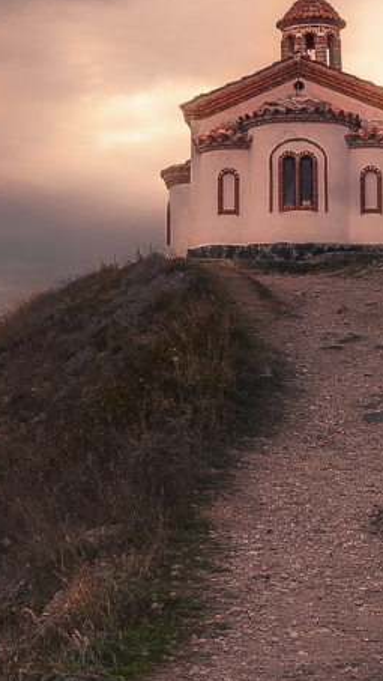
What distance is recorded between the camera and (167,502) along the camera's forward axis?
43.7ft

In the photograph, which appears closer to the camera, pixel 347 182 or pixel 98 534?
pixel 98 534

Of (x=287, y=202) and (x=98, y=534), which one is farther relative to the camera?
(x=287, y=202)

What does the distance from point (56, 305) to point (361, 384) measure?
15041mm

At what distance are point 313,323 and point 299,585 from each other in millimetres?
14372

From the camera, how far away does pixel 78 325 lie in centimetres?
2919

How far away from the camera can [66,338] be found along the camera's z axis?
28.0m

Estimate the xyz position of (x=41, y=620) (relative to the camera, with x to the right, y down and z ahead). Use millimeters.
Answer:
(-1210, 2258, 9900)

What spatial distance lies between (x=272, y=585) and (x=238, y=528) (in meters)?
1.73

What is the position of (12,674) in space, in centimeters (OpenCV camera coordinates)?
(-126, 235, 871)

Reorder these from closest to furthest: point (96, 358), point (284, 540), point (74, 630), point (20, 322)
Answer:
point (74, 630) < point (284, 540) < point (96, 358) < point (20, 322)

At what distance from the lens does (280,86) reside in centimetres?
4051

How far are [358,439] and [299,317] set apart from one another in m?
9.70

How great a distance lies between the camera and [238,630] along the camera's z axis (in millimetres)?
9658

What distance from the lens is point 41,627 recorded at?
939 cm

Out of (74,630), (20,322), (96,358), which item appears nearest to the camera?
(74,630)

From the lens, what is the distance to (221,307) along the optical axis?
933 inches

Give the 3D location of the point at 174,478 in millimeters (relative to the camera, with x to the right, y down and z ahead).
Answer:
(-178, 1616, 13944)

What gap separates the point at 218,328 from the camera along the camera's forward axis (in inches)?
818

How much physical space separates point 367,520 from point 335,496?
96cm

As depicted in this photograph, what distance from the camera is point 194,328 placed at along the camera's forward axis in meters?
20.6

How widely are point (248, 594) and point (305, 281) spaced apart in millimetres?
21711

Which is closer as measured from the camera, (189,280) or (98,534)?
(98,534)
